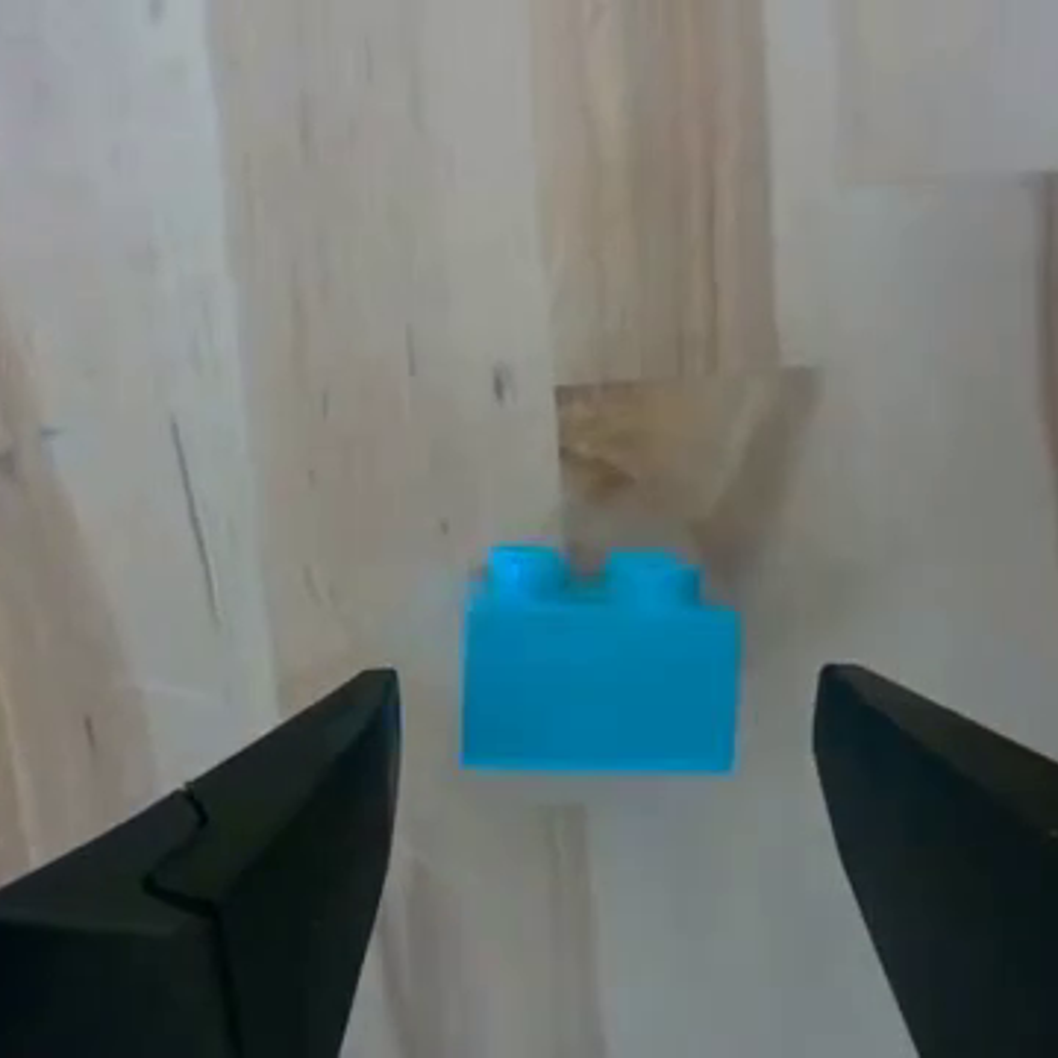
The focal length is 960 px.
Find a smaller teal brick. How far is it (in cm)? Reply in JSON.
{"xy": [598, 656], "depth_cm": 11.5}
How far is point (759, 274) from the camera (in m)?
0.141
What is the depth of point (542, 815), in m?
0.146
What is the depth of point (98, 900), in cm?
5.8
